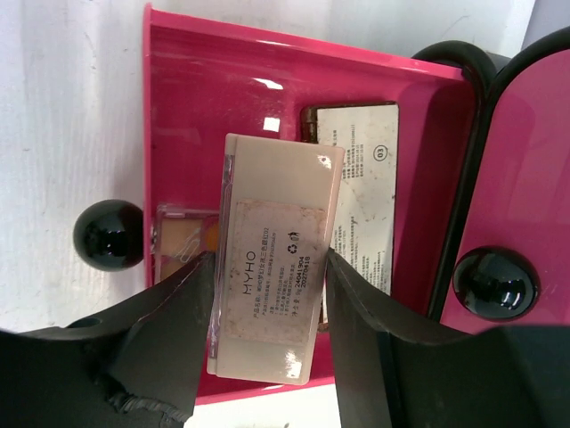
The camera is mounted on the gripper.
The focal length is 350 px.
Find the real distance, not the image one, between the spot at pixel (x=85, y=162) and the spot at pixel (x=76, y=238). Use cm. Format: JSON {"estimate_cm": 6.5}
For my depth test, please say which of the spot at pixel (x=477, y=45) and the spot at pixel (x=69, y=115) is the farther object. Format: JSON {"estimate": "spot at pixel (x=477, y=45)"}
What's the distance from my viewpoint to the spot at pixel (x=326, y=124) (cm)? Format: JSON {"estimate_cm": 16.7}
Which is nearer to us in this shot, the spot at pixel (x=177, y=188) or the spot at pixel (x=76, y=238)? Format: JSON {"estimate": "spot at pixel (x=76, y=238)"}
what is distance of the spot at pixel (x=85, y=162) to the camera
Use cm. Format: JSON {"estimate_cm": 18.4}
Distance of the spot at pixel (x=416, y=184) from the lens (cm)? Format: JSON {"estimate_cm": 19.4}
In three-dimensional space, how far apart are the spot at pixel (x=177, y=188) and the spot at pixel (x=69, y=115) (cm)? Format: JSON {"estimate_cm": 6.7}
